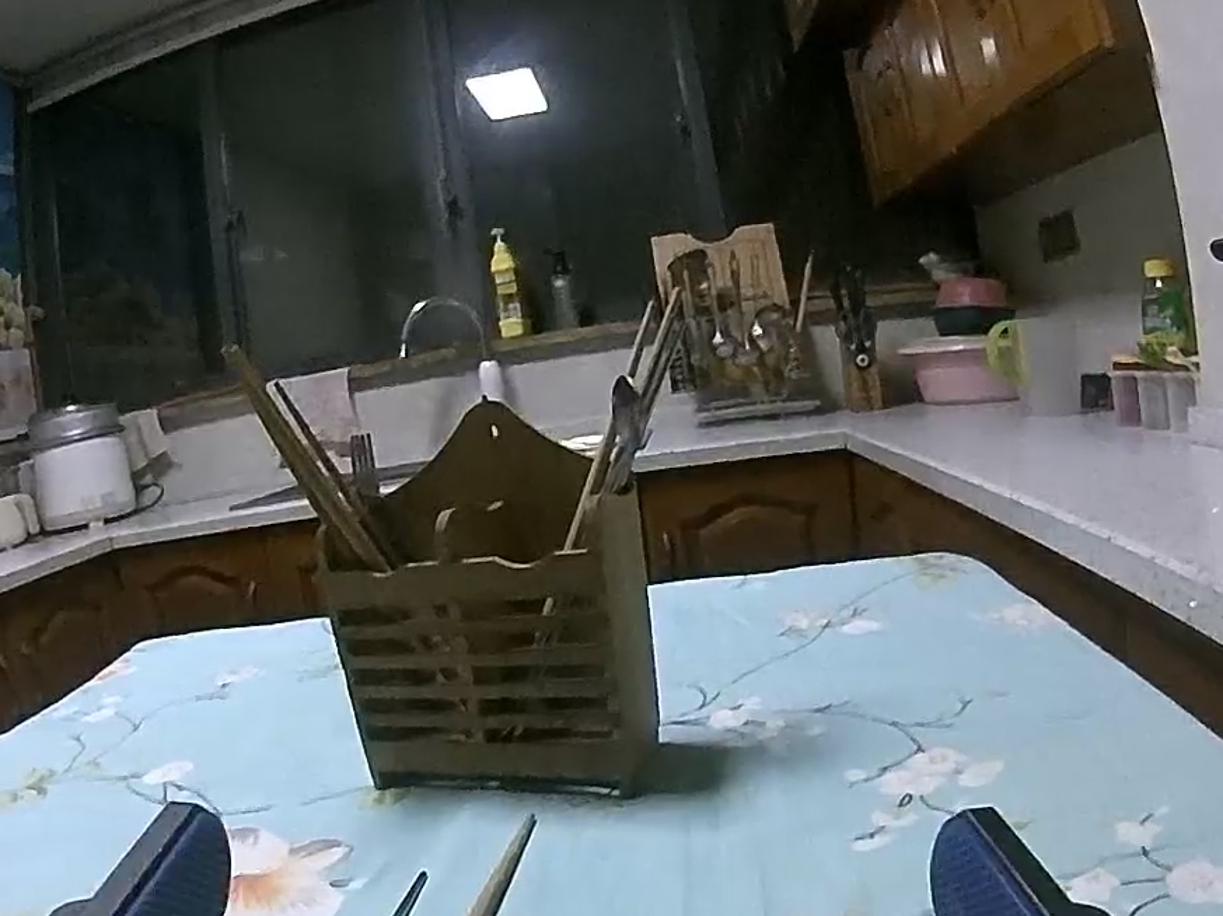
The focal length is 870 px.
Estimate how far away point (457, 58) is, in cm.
201.3
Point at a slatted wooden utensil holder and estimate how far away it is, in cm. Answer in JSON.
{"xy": [482, 667], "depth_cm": 40.2}
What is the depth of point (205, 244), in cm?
218.4
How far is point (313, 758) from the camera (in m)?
0.482
